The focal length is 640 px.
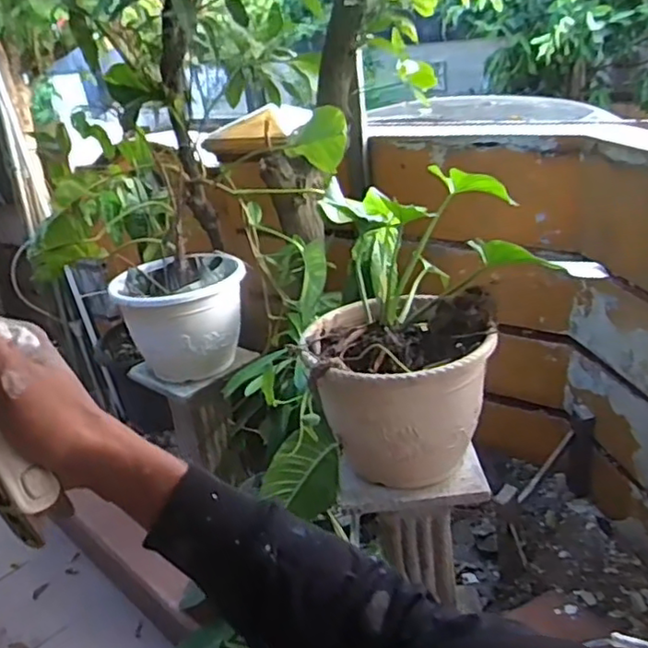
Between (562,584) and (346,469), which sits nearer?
(346,469)

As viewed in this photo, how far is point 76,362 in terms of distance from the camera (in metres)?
2.788

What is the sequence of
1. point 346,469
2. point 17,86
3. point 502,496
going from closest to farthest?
point 346,469 → point 502,496 → point 17,86

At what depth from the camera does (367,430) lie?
1.229 metres

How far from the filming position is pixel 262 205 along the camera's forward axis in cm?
205.1

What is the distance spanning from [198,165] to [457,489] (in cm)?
126.3

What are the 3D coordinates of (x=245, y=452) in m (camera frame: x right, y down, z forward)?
(-0.259, 0.423, 2.112)

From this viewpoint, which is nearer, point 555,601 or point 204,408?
point 555,601

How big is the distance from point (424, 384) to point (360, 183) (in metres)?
1.159

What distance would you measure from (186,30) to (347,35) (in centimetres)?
47.0

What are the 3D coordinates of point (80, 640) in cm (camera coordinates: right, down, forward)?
(-73.4, 95.4, 193.2)

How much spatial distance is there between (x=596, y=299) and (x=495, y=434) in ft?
2.099

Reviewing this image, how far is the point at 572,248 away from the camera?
1914 millimetres

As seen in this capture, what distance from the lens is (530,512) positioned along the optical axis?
2.030 meters

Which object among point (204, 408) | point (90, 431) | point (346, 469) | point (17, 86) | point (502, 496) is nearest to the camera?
point (90, 431)

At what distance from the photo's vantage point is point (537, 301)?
202.8 cm

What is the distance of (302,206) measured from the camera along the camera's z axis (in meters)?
2.038

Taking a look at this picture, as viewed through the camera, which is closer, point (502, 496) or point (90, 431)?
point (90, 431)

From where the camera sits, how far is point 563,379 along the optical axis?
209.3 centimetres

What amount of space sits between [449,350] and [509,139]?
0.946 m

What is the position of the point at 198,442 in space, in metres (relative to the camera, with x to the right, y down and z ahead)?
(-0.382, 0.362, 1.947)

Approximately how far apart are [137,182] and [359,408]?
163.8 centimetres

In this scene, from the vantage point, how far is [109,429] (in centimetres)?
39.6
